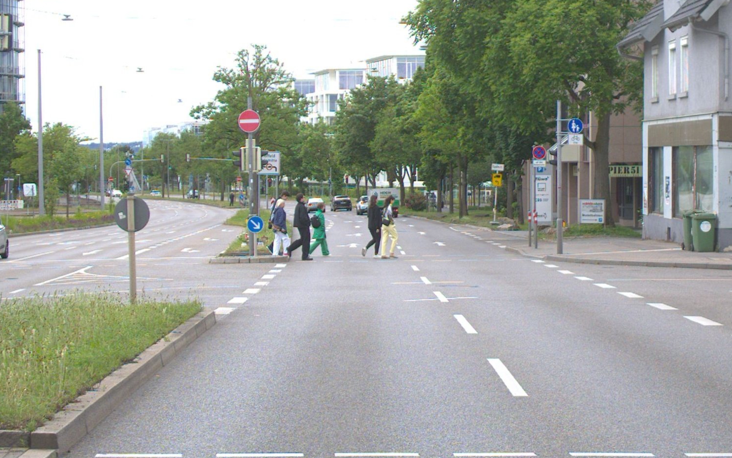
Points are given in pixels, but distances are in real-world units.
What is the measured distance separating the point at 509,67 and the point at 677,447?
167 ft

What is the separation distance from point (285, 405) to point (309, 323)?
26.7ft

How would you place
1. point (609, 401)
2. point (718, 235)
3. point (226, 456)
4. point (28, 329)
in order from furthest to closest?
point (718, 235) → point (28, 329) → point (609, 401) → point (226, 456)

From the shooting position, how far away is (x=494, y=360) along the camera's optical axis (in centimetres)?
1607

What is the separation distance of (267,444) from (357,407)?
1925mm

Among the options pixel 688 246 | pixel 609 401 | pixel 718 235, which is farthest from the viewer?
pixel 688 246

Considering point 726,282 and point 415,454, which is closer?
point 415,454

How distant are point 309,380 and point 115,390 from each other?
256cm

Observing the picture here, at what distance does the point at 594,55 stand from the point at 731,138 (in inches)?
598

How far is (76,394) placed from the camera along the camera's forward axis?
11.4 m

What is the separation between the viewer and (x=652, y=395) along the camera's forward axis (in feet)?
43.9

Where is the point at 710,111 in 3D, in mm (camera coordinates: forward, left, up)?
(46457, -9534, 3222)

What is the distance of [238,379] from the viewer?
1416cm

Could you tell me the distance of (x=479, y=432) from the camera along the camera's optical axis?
11290mm

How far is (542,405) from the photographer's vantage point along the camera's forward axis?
1264 cm

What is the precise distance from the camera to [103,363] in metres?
12.8

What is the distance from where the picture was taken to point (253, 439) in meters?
10.8

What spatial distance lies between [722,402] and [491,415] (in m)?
2.05

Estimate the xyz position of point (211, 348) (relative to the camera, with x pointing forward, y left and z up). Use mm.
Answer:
(16922, 1547, -1187)

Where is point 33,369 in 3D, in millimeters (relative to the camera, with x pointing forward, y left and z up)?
(11181, 2202, -922)

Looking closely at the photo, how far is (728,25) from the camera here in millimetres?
44200

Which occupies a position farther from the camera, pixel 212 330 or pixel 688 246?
pixel 688 246

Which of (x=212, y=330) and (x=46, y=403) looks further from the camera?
(x=212, y=330)
